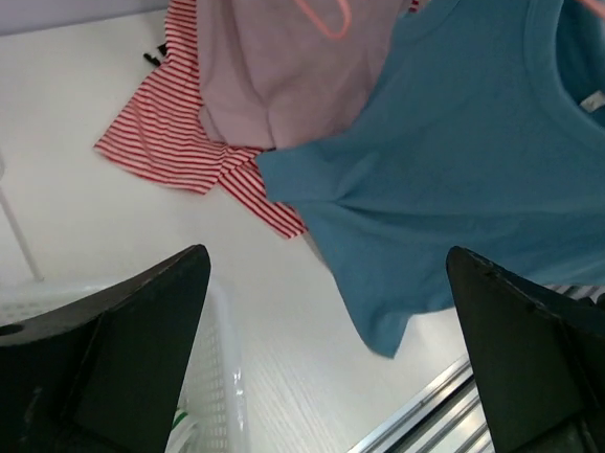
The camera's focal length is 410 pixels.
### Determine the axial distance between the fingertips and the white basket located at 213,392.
34 mm along the approach axis.

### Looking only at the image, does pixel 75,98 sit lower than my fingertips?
No.

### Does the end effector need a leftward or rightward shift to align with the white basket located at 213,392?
For the white basket located at 213,392, it's left.

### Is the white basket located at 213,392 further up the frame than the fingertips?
No.

